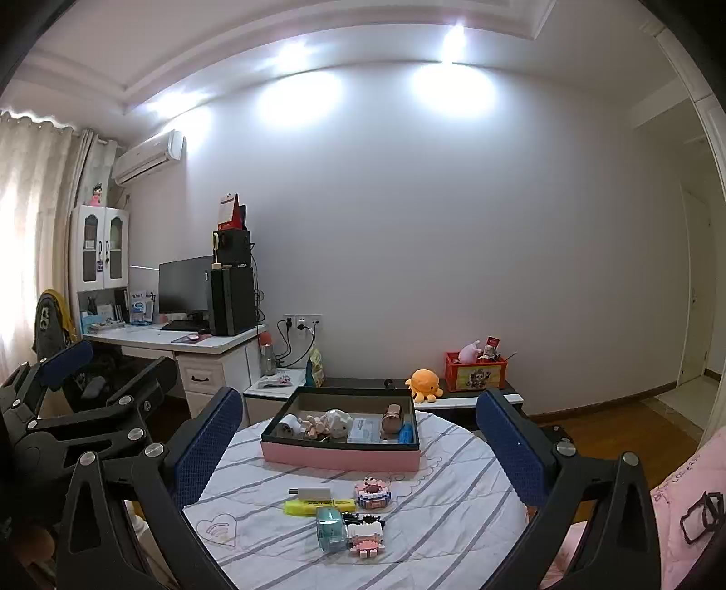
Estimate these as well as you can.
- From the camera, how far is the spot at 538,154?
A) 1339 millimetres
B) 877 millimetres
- A
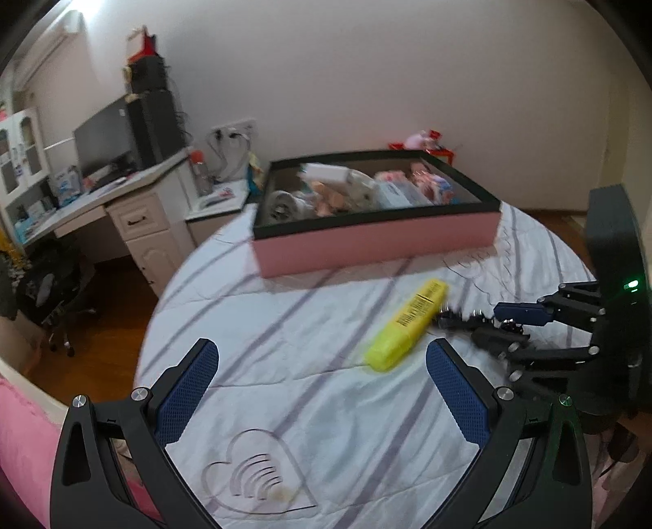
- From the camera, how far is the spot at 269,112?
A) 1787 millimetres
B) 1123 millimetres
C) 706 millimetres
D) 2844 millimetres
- B
